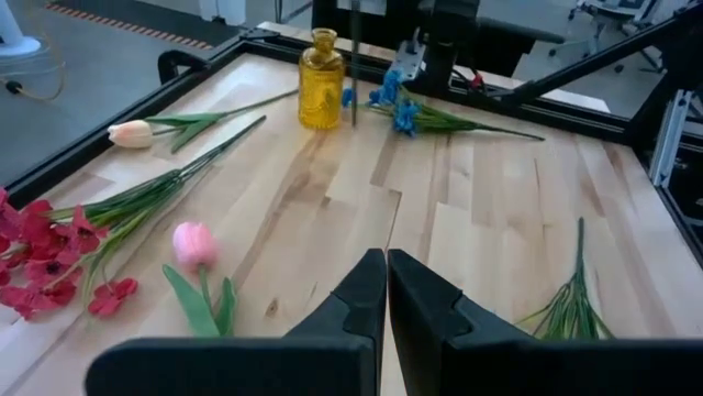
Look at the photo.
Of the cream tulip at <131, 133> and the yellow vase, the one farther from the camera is the yellow vase.
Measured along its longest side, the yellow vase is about 0.133 m.
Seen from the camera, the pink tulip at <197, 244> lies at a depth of 0.314 m.
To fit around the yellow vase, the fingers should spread 0.062 m.
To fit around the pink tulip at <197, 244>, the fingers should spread 0.037 m.
